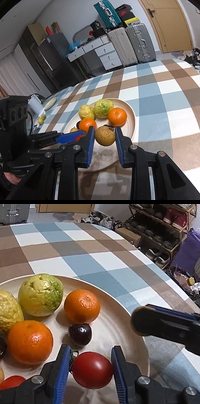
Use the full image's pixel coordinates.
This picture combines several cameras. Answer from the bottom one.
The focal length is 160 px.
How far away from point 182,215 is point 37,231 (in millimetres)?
1384

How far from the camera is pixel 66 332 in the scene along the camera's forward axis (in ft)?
0.578

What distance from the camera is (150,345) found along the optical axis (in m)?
0.206

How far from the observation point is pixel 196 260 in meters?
1.115

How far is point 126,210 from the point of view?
6.267 feet

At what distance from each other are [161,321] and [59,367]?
3.03 inches

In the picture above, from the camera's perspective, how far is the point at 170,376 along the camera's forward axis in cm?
17.8

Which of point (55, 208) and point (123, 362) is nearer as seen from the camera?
point (123, 362)

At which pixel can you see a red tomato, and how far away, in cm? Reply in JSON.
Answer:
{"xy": [92, 370], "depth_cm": 10.3}

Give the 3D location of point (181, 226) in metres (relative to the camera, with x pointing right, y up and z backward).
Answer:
(0.756, 0.709, -1.200)

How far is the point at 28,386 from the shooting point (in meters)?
0.070

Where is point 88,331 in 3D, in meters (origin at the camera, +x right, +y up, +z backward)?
(-0.011, -0.029, -0.163)

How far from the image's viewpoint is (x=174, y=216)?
3.963 feet

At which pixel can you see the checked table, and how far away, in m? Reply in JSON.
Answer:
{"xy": [69, 249], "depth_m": 0.322}

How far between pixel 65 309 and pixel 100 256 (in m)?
0.199

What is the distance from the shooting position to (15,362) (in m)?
0.133

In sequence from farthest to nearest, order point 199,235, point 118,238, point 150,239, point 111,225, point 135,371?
point 111,225, point 150,239, point 199,235, point 118,238, point 135,371

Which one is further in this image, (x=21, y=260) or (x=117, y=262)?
(x=117, y=262)

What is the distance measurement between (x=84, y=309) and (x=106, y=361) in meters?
0.072
